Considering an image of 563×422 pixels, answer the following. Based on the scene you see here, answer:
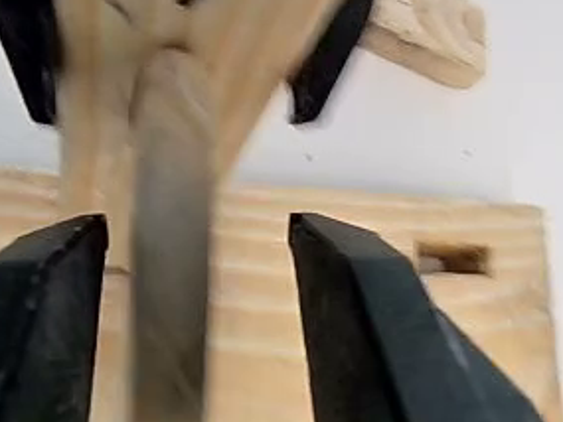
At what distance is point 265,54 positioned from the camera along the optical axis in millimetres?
97

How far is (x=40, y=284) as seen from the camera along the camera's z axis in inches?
2.61

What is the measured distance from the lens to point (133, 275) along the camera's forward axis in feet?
0.278

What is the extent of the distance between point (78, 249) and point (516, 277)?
22.2 centimetres

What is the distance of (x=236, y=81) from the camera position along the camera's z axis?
0.101 meters

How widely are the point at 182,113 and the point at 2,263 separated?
1.42 inches

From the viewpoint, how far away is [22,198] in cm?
18.8

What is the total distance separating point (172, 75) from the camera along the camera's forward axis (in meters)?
0.092

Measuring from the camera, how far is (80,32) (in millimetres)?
88

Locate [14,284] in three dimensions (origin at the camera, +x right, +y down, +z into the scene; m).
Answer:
(-0.031, 0.009, 0.066)

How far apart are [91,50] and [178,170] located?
0.079 ft

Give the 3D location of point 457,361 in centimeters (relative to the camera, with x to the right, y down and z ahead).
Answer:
(1.8, 1.5, 6.5)

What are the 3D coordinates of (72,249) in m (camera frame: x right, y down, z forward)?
(-0.028, 0.005, 0.078)

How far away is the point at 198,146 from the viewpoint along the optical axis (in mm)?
91

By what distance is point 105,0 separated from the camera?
8.3 centimetres
